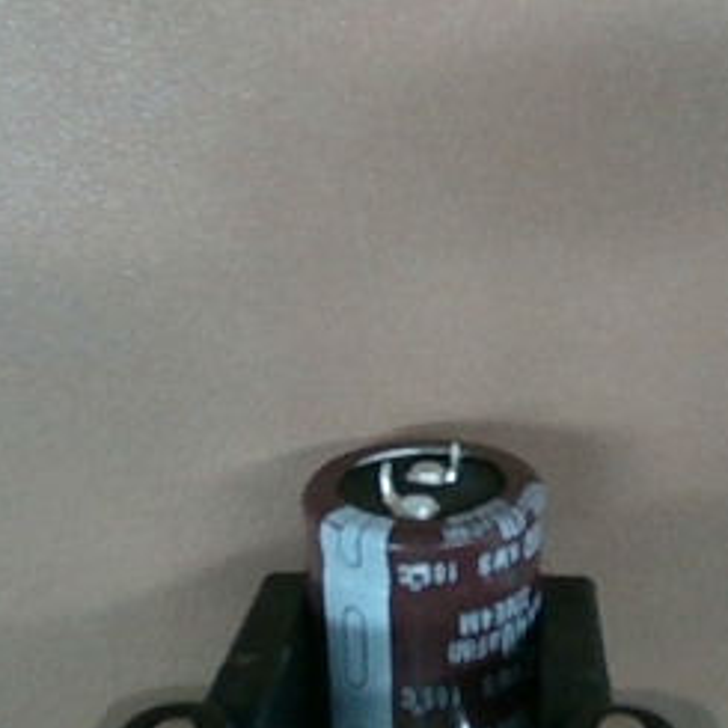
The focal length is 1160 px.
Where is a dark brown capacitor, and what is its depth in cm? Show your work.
Pixel: (429, 622)
Edges: (325, 656), (536, 656)
Apparent size = 536 - 325 = 211 px
True size ≈ 2.6 cm
Depth = focal length × true size / apparent size = 1160 × 2.6 / 211 = 14.3 cm
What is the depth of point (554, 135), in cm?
16.4
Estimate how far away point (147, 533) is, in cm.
17.0
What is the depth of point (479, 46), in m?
0.162
